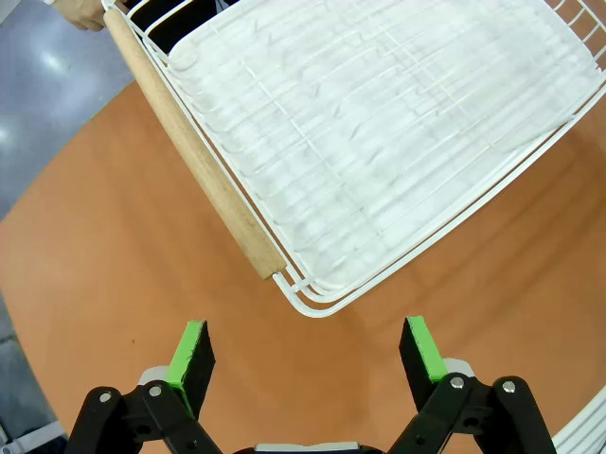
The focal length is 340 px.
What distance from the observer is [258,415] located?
0.936 ft

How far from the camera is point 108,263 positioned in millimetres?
322

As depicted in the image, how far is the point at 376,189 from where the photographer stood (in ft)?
0.953

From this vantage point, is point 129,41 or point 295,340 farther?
point 295,340

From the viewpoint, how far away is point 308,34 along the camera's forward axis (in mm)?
316

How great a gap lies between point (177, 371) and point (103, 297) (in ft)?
0.895

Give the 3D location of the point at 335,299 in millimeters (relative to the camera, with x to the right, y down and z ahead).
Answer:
(27, 54, 273)

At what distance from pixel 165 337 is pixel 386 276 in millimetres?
215

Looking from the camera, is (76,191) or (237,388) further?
(76,191)

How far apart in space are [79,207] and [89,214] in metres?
0.020

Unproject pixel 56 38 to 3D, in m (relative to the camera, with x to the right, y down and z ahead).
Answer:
(-1.377, -1.086, 1.338)

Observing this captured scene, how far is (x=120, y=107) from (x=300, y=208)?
9.73 inches

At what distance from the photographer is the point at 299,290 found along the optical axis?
0.286m

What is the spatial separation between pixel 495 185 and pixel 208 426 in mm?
353

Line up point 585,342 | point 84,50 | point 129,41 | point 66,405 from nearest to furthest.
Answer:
1. point 129,41
2. point 585,342
3. point 66,405
4. point 84,50

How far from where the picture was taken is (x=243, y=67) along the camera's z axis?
0.321 meters

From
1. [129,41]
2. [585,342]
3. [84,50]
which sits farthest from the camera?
[84,50]

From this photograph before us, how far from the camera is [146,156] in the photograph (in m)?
0.329

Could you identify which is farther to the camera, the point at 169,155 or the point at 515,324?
the point at 169,155

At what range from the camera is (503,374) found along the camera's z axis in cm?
26.0

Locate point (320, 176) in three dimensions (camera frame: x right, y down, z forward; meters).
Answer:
(0.016, -0.049, 0.297)

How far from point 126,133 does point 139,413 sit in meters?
0.331

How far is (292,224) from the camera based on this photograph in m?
0.291
